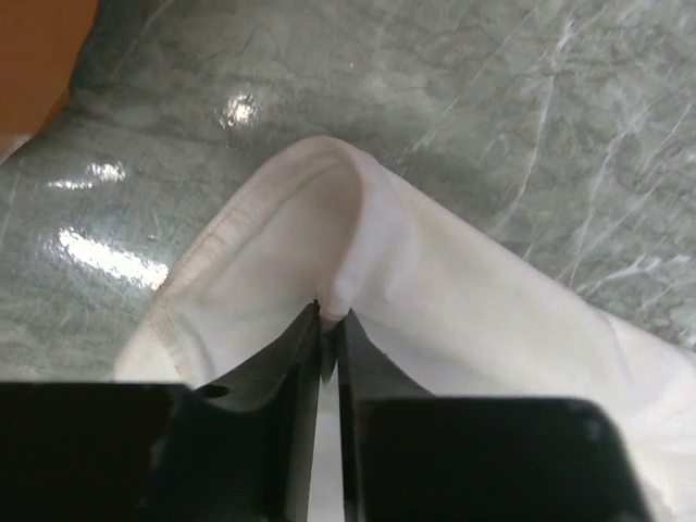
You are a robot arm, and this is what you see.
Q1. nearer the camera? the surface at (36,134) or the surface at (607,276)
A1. The surface at (36,134)

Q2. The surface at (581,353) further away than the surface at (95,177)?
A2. Yes

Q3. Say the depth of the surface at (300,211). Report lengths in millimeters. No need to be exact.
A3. 156 mm

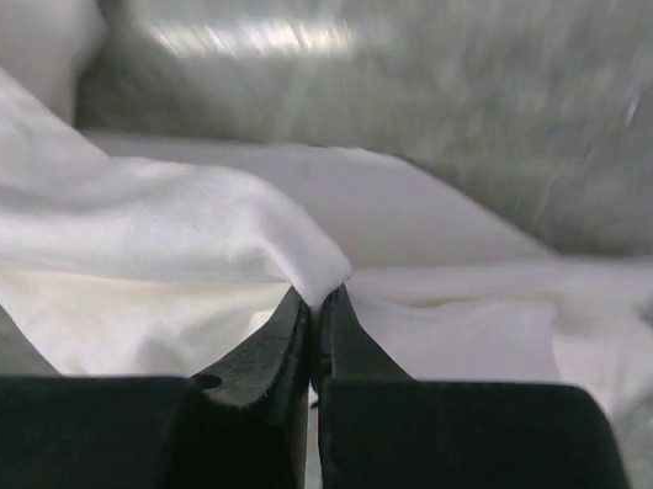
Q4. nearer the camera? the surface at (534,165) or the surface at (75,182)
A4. The surface at (75,182)

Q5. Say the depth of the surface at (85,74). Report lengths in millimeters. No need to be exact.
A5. 269 mm

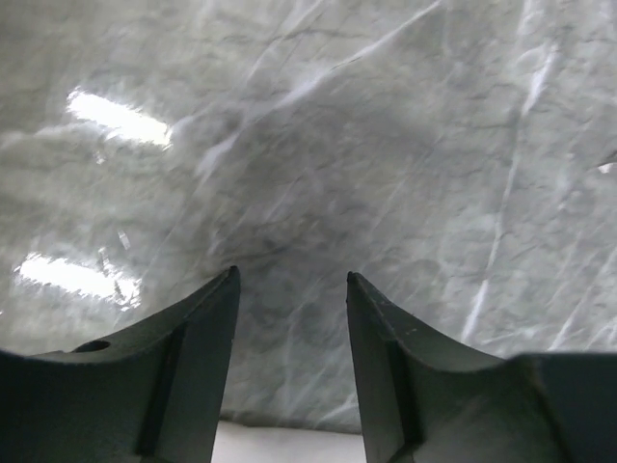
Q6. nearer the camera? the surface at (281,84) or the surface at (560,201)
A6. The surface at (281,84)

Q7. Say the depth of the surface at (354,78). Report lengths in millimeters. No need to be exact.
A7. 146 mm

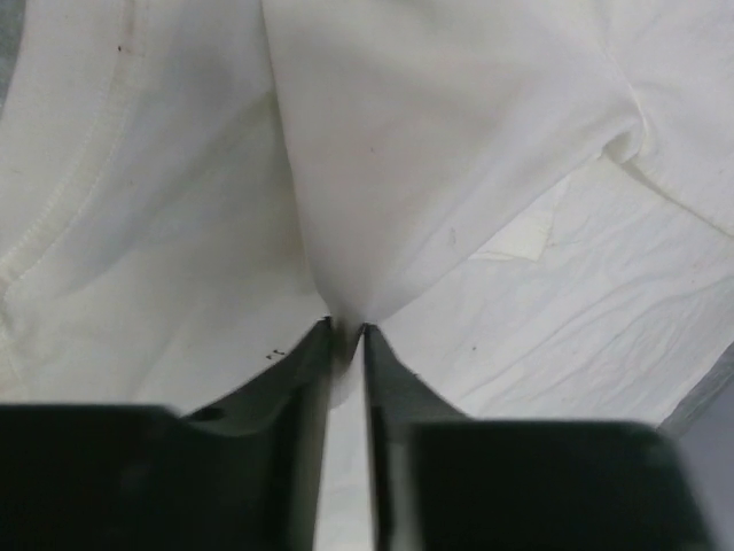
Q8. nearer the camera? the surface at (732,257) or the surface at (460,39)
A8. The surface at (460,39)

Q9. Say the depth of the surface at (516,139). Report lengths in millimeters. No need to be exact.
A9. 185 mm

